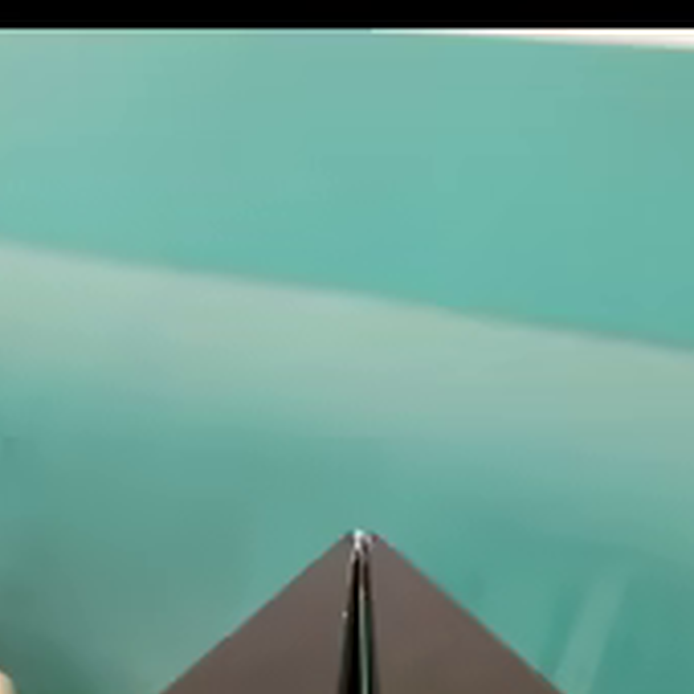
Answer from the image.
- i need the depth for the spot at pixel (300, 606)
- 0.132 metres
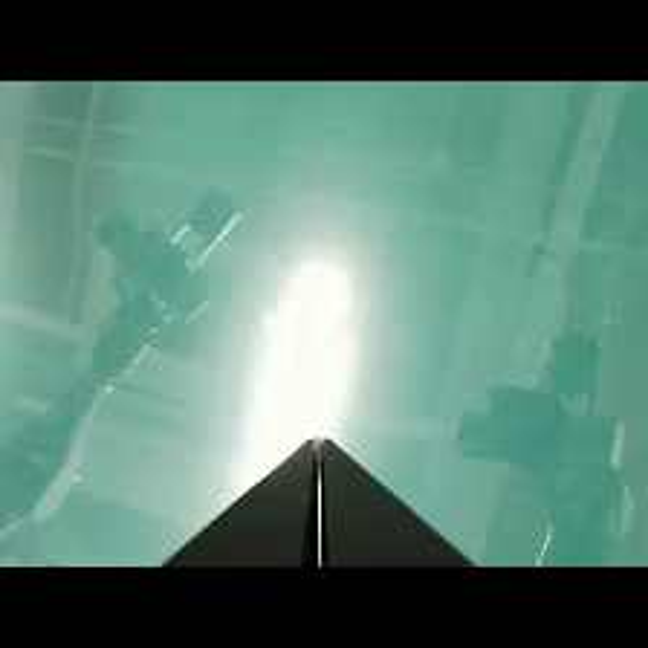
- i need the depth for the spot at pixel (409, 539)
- 0.112 metres
